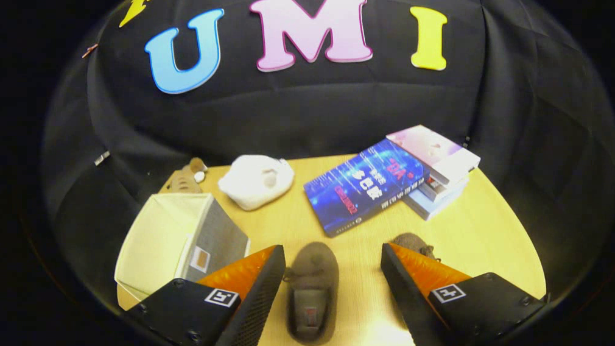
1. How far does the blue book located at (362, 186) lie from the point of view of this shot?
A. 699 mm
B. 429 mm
B
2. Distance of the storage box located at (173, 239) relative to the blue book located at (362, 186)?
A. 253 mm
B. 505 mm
B
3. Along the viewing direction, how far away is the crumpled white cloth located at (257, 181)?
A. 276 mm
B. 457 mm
B
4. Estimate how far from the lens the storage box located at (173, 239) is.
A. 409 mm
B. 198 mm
A
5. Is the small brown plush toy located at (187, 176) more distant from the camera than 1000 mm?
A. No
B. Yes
A
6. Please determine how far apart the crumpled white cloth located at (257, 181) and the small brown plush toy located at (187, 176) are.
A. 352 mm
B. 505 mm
A
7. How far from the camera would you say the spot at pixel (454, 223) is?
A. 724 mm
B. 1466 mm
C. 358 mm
C
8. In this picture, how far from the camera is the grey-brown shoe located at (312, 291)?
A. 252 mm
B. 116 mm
A
